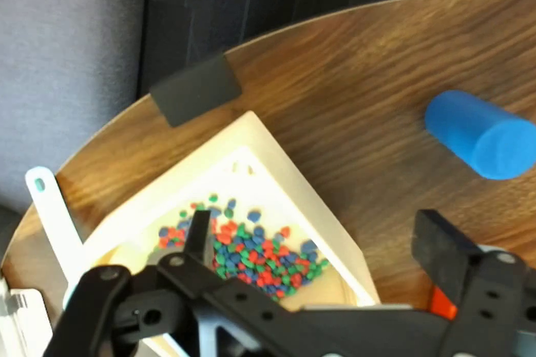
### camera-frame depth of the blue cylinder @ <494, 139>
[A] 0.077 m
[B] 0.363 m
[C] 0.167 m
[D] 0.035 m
C

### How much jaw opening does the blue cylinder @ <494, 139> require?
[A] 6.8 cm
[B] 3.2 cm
B

